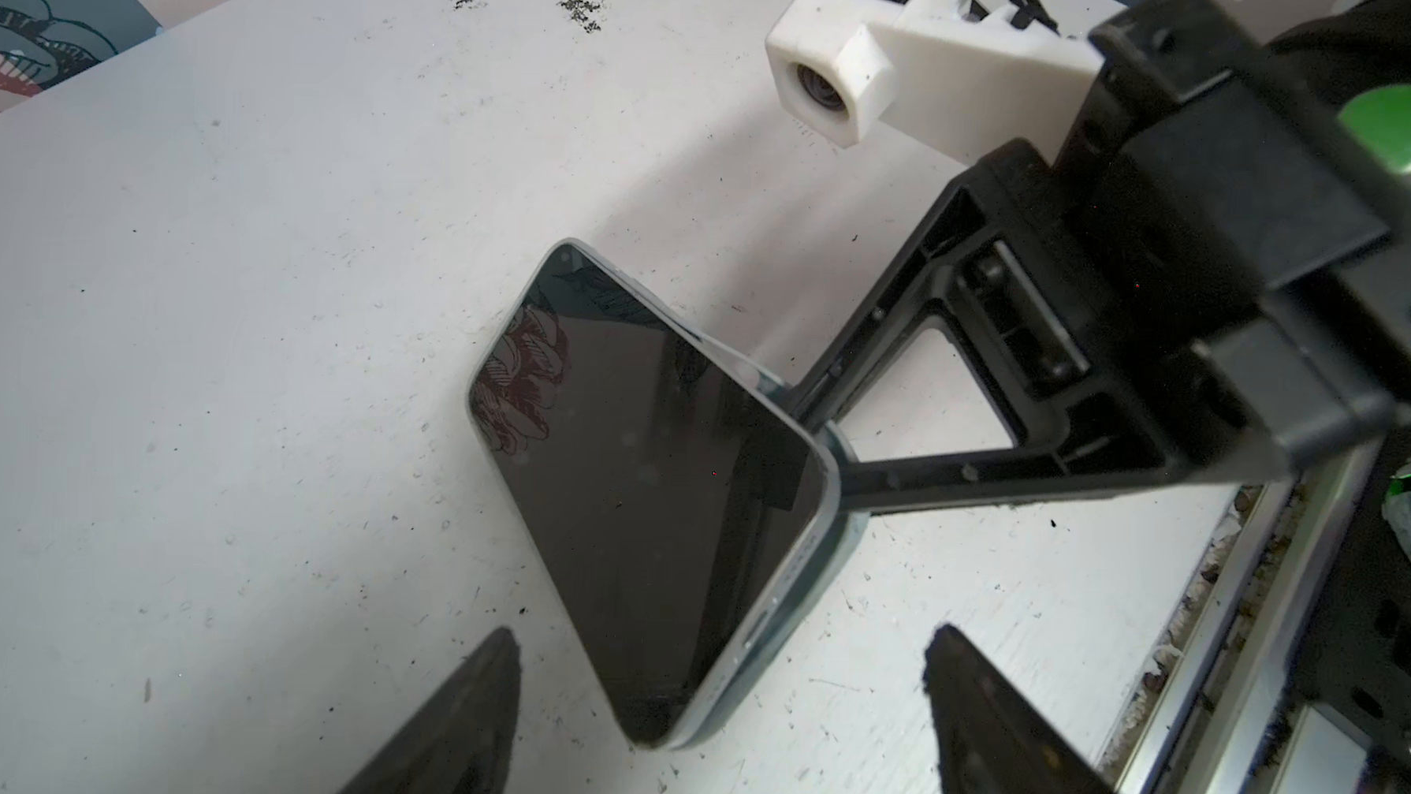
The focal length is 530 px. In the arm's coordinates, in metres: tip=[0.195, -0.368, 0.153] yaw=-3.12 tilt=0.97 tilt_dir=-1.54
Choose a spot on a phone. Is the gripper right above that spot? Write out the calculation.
Phone: pixel (720, 512)
Spot straight below the gripper: (716, 657)
Offset right in the image ≈ 0.001 m
Offset up in the image ≈ 0.029 m
Image right, in the arm's axes = (cos(yaw), sin(yaw)) = (cos(-3.12), sin(-3.12)) = (-1.000, -0.022)
Image up, in the arm's axes = (-sin(yaw), cos(yaw)) = (0.022, -1.000)
Move = offset right * image right + offset up * image up = 0.001 * (-1.000, -0.022) + 0.029 * (0.022, -1.000) = (0.000, -0.029) m
Goal = tip + move = (0.195, -0.368) + (0.000, -0.029) = (0.195, -0.397) m
Distance to move = sqrt(0.000^2 + (-0.029)^2) = 0.029 m
Lined up (within 0.02 m)? 0.029 >= 0.02, so no
